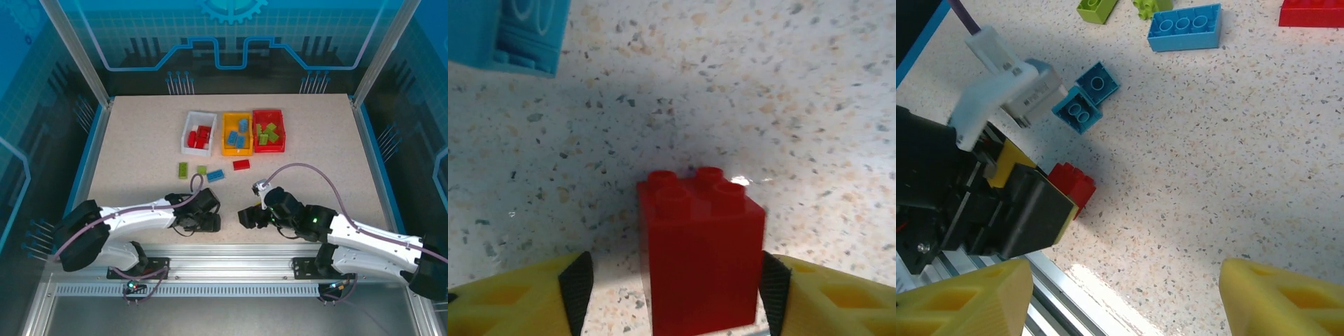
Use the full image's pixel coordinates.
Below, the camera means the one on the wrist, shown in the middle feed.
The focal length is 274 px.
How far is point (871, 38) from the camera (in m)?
0.098
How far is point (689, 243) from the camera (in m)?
0.069
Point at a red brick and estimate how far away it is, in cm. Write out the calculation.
Pixel: (700, 259)
Endpoints: (649, 255), (762, 243)
Apparent span = √((762 − 649)² + (255 − 243)²) = 114 px
Actual span ≈ 3.1 cm
Distance from the camera = focal length × actual span ÷ apparent span = 274 × 3.1 ÷ 114 = 7.5 cm
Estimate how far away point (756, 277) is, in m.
0.077
